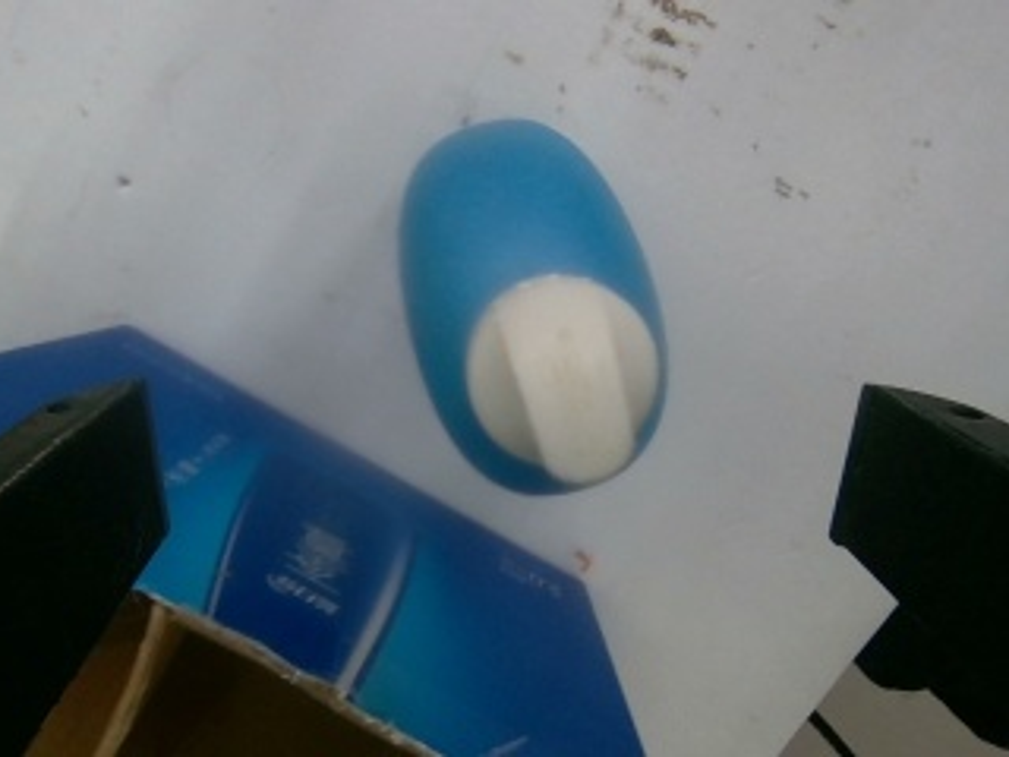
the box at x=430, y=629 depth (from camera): 21.2 centimetres.
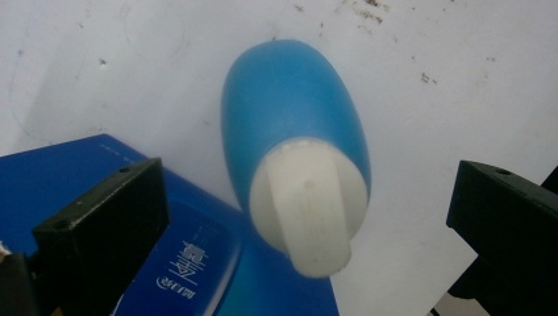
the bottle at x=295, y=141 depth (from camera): 8.2 centimetres.
